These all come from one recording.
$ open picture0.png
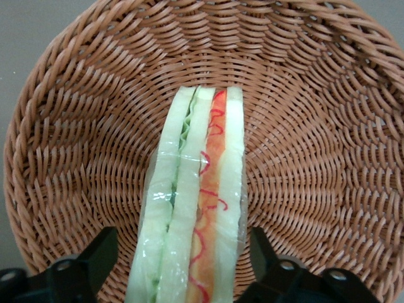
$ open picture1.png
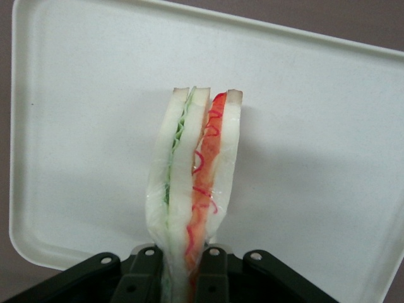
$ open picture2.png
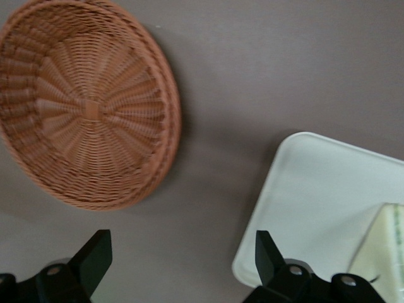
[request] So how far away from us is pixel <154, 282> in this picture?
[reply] 453 millimetres or so.
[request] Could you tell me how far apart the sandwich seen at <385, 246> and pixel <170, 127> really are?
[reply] They're about 315 millimetres apart.
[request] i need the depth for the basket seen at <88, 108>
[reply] Around 374 millimetres.
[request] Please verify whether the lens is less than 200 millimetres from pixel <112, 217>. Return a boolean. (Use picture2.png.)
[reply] False
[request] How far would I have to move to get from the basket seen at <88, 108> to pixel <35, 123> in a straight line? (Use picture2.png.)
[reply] 104 millimetres
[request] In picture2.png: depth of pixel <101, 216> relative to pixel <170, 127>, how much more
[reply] The gap is 126 millimetres.
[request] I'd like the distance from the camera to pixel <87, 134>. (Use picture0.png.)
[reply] Pixel <87, 134> sits about 198 millimetres away.
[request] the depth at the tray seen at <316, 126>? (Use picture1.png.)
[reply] That's 218 millimetres.
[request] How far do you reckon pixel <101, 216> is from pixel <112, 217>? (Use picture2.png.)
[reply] Best guess: 21 millimetres.
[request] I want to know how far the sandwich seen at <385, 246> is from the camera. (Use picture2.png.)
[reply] The camera is 313 millimetres from the sandwich seen at <385, 246>.
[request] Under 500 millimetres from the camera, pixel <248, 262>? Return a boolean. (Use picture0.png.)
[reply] True
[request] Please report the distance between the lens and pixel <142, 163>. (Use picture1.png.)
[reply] Roughly 234 millimetres.
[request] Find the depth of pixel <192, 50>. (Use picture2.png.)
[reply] Maybe 332 millimetres.
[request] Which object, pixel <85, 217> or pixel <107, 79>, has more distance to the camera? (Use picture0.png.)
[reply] Pixel <85, 217> is more distant.
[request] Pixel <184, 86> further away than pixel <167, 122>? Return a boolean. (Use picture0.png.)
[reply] True
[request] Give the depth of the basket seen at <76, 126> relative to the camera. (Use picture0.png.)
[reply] Close to 188 millimetres.
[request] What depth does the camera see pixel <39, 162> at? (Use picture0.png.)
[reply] Roughly 174 millimetres.
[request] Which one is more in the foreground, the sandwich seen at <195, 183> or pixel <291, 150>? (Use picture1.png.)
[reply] the sandwich seen at <195, 183>
